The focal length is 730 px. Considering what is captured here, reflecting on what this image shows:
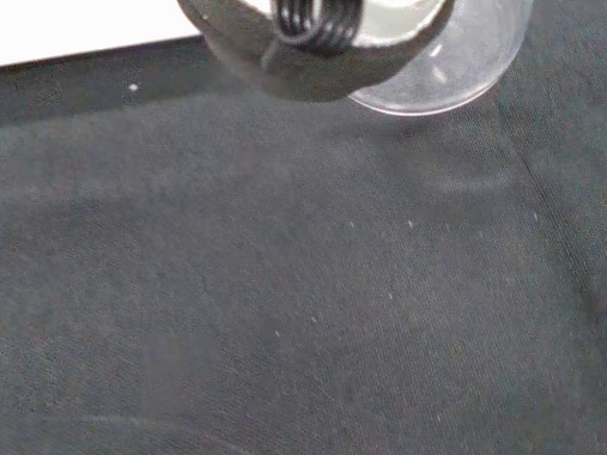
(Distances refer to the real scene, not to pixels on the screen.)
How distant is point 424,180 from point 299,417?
0.07 meters

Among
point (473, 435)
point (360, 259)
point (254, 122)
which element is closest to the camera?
point (473, 435)

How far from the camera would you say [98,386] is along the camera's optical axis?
0.512 feet

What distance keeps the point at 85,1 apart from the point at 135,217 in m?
0.06

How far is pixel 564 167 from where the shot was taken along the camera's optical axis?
0.610 ft

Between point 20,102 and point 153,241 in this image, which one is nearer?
point 153,241

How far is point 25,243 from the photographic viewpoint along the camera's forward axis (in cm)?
17.7

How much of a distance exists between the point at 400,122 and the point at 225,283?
0.07m

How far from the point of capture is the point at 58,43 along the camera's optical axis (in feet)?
0.66

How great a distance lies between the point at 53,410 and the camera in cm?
15.3

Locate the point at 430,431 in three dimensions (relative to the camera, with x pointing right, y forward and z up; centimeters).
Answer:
(2.6, 14.9, -4.2)

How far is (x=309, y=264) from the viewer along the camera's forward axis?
0.17 m

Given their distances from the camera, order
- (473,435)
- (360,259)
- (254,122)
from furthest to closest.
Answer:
(254,122) → (360,259) → (473,435)

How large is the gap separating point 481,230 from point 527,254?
1.2 centimetres

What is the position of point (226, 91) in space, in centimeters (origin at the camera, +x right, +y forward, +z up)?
(-2.1, 20.4, 3.8)

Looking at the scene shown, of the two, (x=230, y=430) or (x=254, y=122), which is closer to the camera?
(x=230, y=430)

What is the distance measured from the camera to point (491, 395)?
15.3 centimetres

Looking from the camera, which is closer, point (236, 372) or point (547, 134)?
point (236, 372)

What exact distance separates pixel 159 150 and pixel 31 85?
0.149 ft

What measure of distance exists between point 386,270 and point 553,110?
0.222ft

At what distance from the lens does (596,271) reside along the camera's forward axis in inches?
6.65

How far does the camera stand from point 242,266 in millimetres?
172

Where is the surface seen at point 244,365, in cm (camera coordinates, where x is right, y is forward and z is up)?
(-1.3, 15.8, -3.0)
